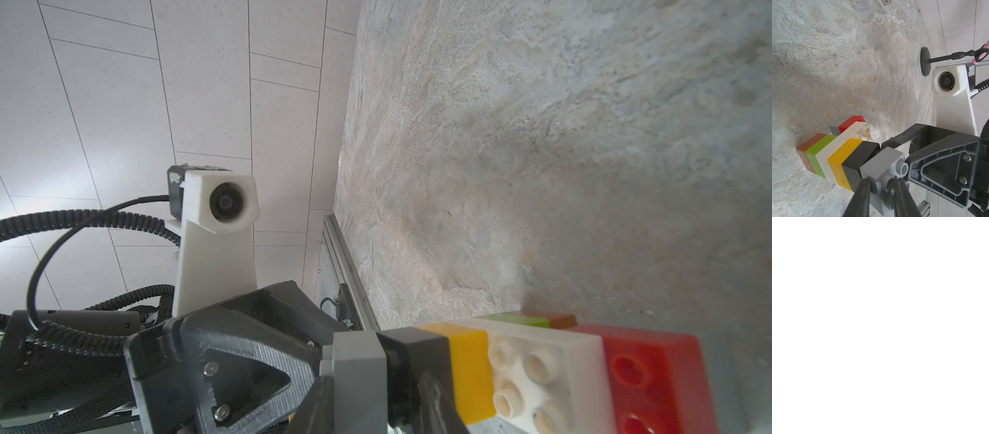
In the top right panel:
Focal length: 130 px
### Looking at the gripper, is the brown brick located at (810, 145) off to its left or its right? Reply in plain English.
To grasp the brown brick located at (810, 145), the jaws have to slide left.

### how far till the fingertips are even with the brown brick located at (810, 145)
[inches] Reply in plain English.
The gripper's remaining advance to be level with the brown brick located at (810, 145) is 1.9 inches.

